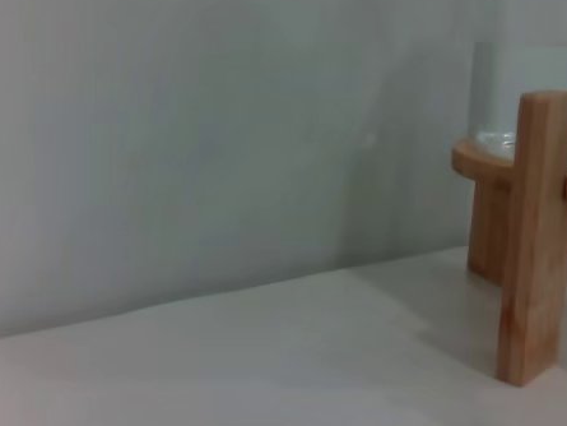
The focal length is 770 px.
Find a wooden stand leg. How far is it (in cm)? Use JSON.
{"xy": [544, 222], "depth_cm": 36.6}
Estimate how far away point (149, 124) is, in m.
0.448
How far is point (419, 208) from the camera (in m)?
0.578
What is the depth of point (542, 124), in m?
0.351
